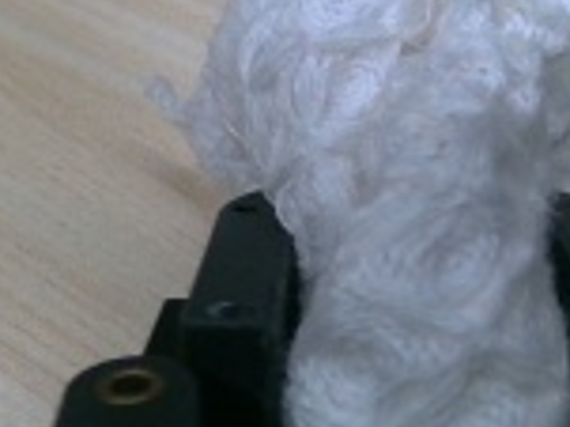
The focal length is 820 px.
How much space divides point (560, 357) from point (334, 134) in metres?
0.031

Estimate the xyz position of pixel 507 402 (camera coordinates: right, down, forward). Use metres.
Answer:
(0.019, 0.016, 0.070)

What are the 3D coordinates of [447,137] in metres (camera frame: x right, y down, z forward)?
(0.016, -0.007, 0.078)

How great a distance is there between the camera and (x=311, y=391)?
71mm

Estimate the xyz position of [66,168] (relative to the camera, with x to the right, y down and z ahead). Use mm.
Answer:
(-34, -7, 129)

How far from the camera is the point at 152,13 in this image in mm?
141

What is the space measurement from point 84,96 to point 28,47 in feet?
0.046

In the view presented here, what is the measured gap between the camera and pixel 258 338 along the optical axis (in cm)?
7.1

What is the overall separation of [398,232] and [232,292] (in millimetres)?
16

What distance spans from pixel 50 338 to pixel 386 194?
2.45 inches

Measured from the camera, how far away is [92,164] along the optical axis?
129mm

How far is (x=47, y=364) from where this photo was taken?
117 millimetres

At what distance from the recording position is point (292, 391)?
72mm

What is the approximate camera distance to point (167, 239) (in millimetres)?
124

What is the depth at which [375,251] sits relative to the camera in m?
0.075

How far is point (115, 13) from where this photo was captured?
14.1cm
